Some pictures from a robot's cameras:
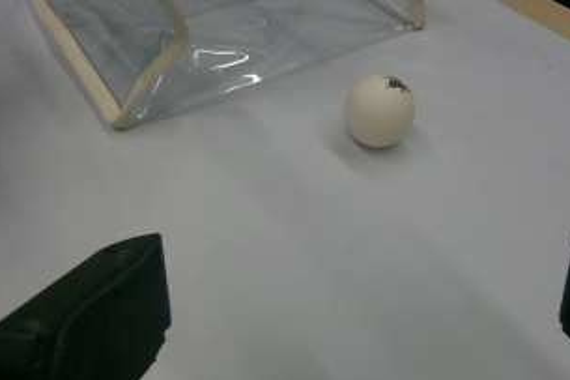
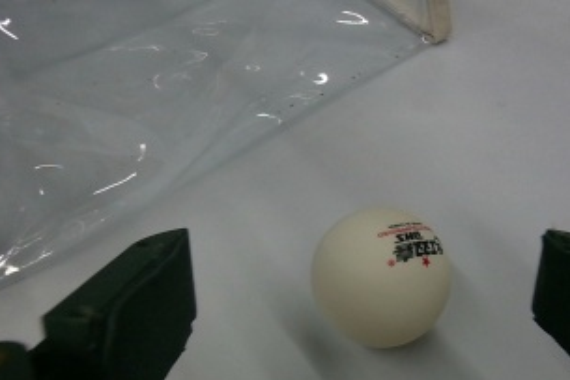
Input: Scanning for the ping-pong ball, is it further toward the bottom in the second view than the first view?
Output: yes
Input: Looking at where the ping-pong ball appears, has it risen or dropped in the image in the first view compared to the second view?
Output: risen
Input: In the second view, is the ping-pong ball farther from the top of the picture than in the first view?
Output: yes
